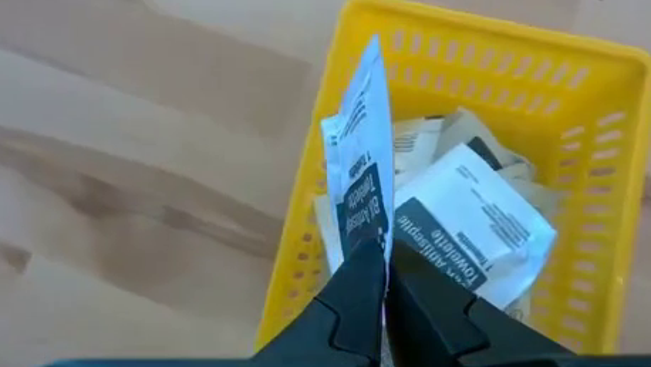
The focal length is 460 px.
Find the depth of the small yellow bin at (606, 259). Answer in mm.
Somewhere near 152 millimetres.
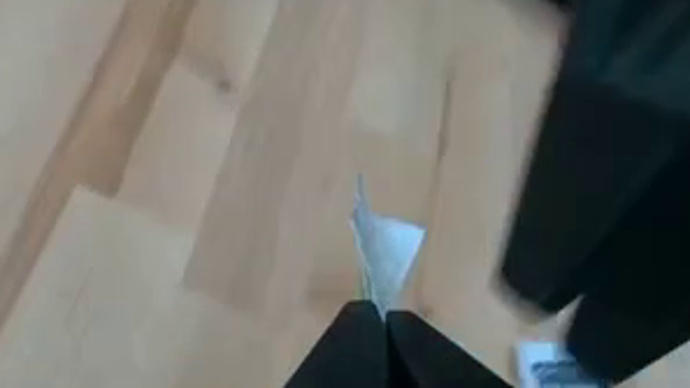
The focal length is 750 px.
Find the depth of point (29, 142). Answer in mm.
Somewhere near 245 millimetres.
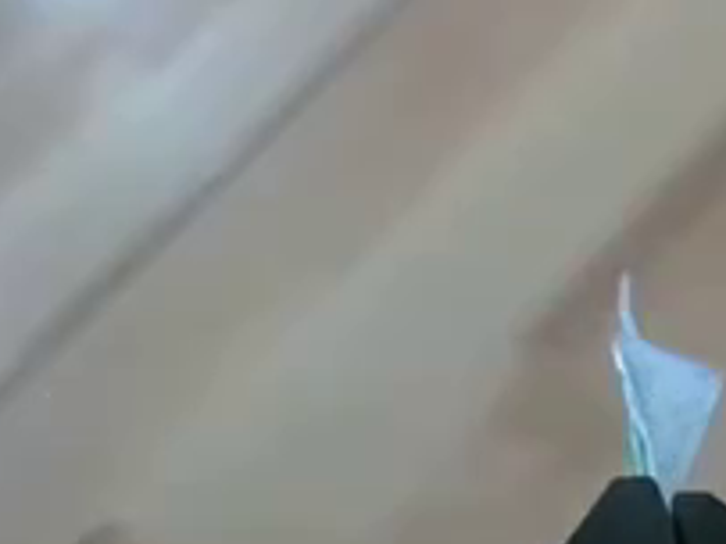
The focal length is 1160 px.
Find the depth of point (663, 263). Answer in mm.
Somewhere near 259 millimetres.
